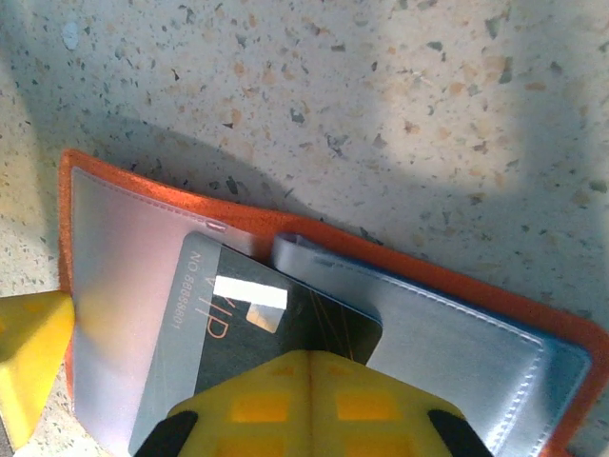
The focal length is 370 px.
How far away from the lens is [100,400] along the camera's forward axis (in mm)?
127

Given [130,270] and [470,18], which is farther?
[130,270]

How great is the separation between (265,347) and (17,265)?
0.128 m

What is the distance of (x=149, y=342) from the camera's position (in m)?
0.111

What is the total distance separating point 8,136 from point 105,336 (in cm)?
8.7

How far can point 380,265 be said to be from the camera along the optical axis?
8.8cm

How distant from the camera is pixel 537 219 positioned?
0.244ft

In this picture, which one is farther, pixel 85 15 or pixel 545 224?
pixel 85 15

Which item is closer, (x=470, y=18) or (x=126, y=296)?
(x=470, y=18)

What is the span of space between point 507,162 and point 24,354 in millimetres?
118

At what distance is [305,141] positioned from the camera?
0.297ft

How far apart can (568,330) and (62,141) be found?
156mm

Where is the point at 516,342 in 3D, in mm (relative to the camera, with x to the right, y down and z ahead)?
(44, 23, 77)

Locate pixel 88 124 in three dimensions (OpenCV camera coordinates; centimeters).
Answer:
(-7.0, -3.5, 12.0)

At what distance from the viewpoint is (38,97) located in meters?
0.127

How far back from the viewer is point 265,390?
0.233 feet

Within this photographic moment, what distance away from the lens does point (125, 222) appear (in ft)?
0.346
